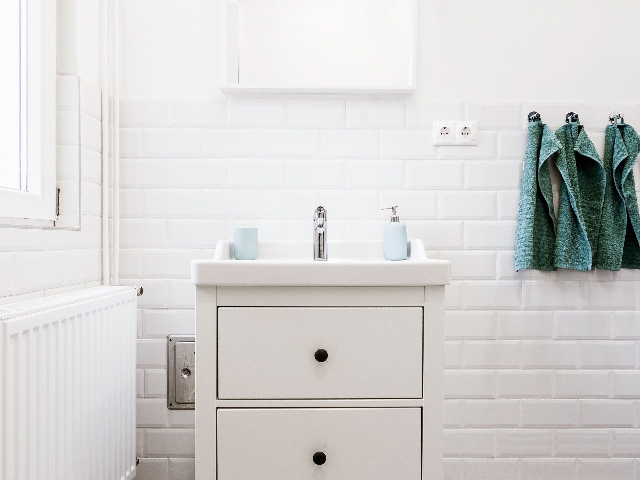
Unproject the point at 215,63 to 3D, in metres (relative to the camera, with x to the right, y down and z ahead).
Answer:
(-0.34, -0.57, 1.43)

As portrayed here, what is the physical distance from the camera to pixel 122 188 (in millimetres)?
1427

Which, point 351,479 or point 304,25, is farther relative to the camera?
point 304,25

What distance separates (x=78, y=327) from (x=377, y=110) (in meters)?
1.06

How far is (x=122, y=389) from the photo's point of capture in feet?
4.09

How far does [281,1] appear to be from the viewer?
1.43 meters

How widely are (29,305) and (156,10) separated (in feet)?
3.37

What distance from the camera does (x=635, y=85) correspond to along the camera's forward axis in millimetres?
1458

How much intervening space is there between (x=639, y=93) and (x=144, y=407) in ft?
6.33

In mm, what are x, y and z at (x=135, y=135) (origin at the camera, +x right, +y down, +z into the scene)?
(-598, -339, 1426)

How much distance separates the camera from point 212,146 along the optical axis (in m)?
1.43

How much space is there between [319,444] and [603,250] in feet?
3.52

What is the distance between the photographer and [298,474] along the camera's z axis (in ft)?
3.36

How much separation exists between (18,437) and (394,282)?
0.80m

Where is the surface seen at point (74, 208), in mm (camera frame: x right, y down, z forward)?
(-682, -88, 1225)

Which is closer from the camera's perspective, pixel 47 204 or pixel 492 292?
pixel 47 204

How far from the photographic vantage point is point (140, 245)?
1.43 m

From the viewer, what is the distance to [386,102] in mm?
1438

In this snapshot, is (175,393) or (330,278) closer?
(330,278)

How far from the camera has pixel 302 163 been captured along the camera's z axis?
56.4 inches

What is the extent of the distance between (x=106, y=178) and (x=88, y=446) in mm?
759
